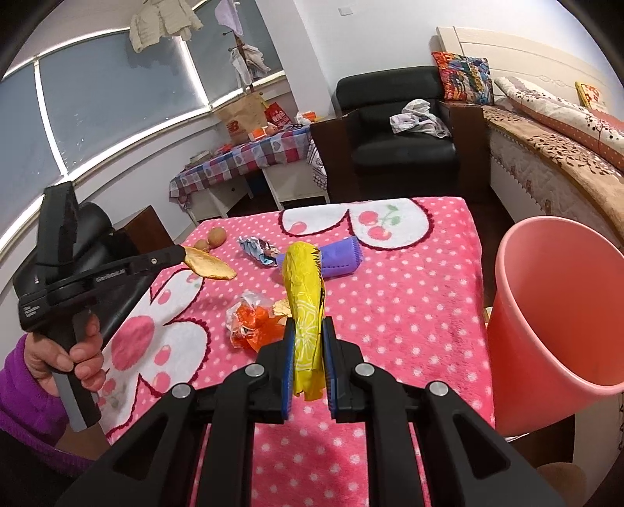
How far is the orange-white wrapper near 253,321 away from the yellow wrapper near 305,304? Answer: roughly 0.103 metres
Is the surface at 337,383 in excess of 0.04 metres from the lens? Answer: yes
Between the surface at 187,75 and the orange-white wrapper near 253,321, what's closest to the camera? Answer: the orange-white wrapper near 253,321
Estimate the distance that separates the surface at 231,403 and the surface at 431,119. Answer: roughly 1.424 metres
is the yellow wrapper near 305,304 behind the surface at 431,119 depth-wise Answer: no
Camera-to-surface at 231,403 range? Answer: roughly 0.062 metres
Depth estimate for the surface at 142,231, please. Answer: roughly 0.867 metres
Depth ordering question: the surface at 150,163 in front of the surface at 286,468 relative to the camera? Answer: no
